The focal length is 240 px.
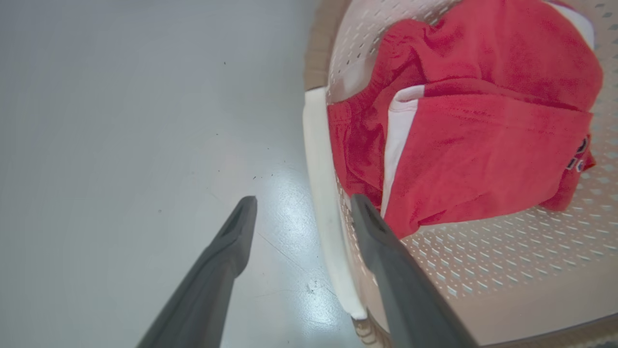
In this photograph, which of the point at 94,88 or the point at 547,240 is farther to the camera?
the point at 94,88

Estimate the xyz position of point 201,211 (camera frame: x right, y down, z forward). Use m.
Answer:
(-0.129, 0.055, 0.293)

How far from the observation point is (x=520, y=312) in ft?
0.51

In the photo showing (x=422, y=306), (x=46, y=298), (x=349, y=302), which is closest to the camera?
(x=422, y=306)

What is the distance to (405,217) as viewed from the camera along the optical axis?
203mm

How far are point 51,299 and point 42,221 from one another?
0.13m

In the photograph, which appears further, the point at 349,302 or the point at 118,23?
the point at 118,23

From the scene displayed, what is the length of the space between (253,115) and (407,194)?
18.0 cm

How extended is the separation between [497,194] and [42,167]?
50.3cm

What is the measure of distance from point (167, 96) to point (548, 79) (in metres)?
0.35

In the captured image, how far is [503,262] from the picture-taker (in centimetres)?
19.5

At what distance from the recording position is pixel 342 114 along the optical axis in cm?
20.9

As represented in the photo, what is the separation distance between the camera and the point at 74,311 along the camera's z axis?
0.34 m

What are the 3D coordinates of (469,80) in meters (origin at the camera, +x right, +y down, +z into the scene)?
(0.110, -0.058, 0.158)

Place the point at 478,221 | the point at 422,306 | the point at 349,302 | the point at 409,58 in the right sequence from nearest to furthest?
the point at 422,306 < the point at 349,302 < the point at 409,58 < the point at 478,221

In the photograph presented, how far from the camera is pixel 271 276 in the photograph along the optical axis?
0.31 m

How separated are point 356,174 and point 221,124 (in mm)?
162

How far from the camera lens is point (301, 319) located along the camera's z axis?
0.32 m

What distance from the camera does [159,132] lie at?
27.7 centimetres

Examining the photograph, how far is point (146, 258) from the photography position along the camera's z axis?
30.9 cm

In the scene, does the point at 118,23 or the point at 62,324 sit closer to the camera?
the point at 118,23

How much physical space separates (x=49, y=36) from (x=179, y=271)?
322 millimetres

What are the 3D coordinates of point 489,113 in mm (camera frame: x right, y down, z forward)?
(121, -35, 154)
